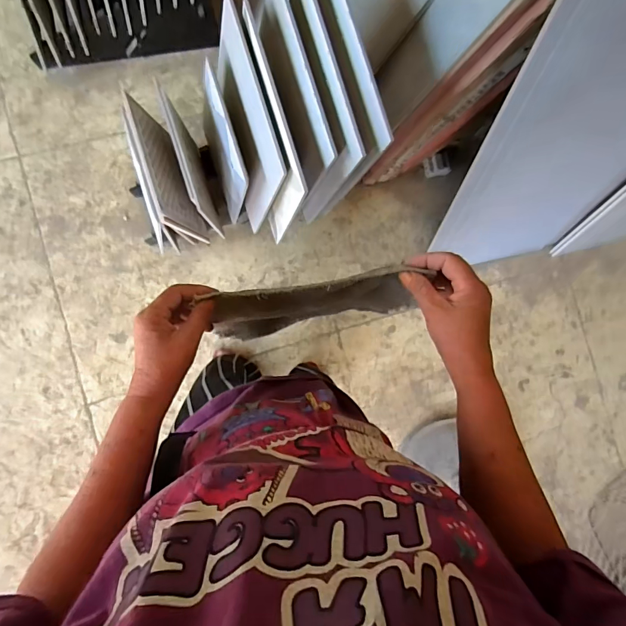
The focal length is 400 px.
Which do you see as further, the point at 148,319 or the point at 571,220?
the point at 571,220

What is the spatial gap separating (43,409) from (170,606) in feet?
4.696

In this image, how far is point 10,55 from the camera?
135.0 centimetres

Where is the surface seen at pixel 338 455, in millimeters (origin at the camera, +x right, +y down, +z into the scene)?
(20, 110, 306)

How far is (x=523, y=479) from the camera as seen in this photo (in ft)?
1.097

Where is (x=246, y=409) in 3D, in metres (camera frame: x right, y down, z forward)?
(-0.072, 0.105, 0.431)

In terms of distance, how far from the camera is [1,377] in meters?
1.331

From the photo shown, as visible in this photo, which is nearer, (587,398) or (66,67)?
(66,67)

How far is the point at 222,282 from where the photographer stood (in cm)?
138.4

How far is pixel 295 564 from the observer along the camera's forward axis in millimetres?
195

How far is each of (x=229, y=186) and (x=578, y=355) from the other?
1.423 meters

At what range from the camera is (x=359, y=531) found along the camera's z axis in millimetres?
214

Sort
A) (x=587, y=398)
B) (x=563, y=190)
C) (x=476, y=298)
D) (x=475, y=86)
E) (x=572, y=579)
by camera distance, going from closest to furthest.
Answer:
(x=572, y=579) < (x=476, y=298) < (x=475, y=86) < (x=563, y=190) < (x=587, y=398)

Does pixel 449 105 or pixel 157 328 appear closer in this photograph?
pixel 157 328

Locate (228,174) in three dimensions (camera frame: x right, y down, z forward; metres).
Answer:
(-0.226, -0.367, 1.057)

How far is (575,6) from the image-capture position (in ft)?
1.963

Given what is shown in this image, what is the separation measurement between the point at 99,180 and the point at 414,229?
43.84 inches

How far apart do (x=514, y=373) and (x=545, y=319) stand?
0.240 meters

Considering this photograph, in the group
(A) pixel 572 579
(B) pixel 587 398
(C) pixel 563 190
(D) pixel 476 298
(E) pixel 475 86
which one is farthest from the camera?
(B) pixel 587 398

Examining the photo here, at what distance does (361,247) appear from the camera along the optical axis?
1.436 m

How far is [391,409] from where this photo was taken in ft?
4.612

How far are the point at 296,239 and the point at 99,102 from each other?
808 mm

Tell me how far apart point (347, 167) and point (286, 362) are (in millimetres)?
743
